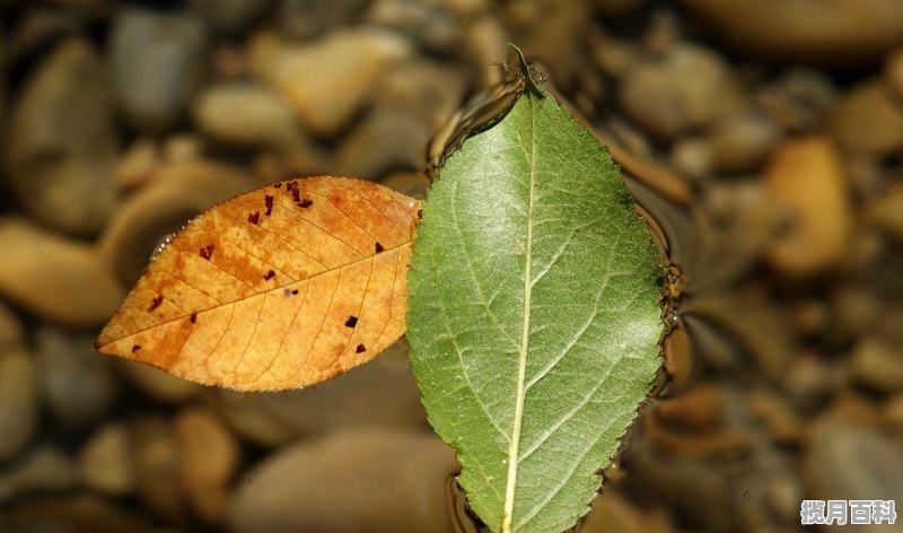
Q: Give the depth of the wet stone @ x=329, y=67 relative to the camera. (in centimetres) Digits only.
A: 21.8
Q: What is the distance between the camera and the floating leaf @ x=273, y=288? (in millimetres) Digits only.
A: 195
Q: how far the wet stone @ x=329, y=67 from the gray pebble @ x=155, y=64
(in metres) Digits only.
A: 0.030
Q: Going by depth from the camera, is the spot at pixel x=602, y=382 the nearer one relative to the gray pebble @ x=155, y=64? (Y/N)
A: Y.
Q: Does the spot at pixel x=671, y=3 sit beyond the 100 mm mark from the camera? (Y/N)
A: Y.
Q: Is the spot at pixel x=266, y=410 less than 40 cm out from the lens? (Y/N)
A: Y.
